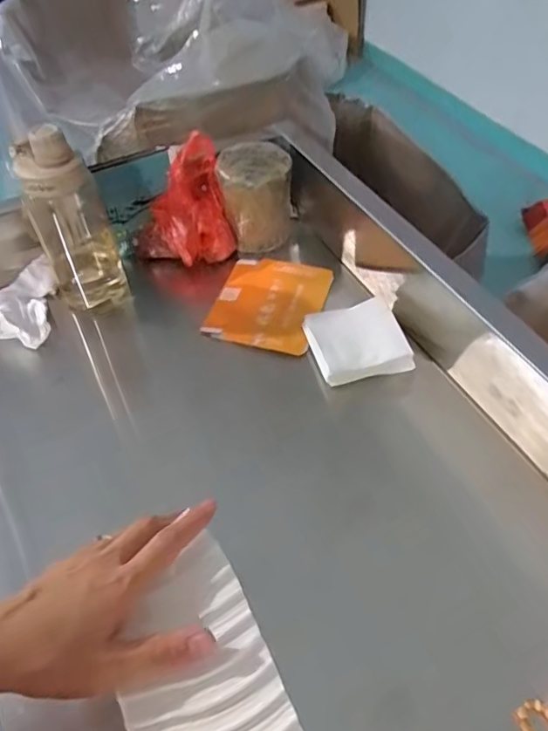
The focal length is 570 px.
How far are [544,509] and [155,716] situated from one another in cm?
36.9

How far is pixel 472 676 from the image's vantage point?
46.8 cm

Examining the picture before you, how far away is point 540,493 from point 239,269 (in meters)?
0.442

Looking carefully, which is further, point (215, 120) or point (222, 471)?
point (215, 120)

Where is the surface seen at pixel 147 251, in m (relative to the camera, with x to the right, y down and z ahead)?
(-0.168, -0.150, 0.752)

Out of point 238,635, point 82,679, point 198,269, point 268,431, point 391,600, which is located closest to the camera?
point 82,679

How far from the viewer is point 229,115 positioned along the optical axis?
811 millimetres

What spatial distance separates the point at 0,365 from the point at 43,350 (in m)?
0.052

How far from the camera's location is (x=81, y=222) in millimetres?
697

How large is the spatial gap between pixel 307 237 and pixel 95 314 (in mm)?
321

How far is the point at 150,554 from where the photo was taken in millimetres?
380

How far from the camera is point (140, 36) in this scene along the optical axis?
110.3 centimetres

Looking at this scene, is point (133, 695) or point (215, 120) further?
point (215, 120)

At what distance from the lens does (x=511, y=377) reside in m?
0.563

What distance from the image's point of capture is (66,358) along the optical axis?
0.673 m

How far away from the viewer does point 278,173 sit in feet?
2.229

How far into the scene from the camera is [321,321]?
65.1cm

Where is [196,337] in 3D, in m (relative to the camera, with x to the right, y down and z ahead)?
(-0.093, -0.034, 0.689)

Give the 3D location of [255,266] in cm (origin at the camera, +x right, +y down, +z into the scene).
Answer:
(-2.5, -13.0, 74.6)

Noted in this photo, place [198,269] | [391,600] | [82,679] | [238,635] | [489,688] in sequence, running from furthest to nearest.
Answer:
1. [198,269]
2. [391,600]
3. [489,688]
4. [238,635]
5. [82,679]

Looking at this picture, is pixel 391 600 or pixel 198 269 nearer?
pixel 391 600

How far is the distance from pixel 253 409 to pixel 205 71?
0.603m

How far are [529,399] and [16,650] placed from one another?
0.466 metres
